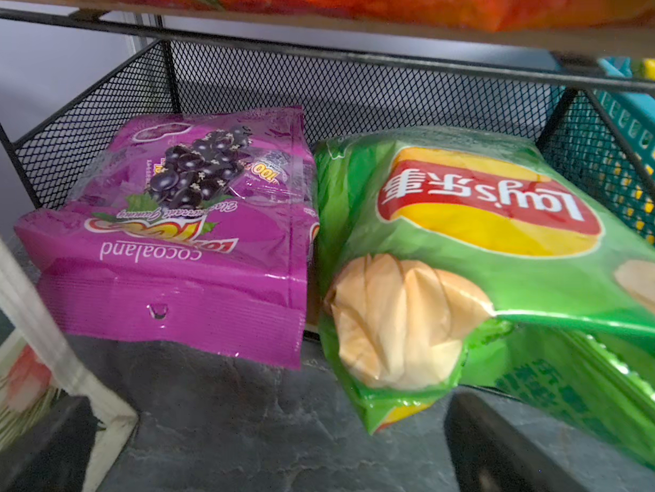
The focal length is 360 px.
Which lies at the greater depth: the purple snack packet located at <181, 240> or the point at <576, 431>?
the point at <576, 431>
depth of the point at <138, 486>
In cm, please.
16.1 centimeters
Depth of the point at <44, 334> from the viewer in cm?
12.9 centimeters
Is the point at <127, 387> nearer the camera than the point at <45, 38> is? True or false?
true
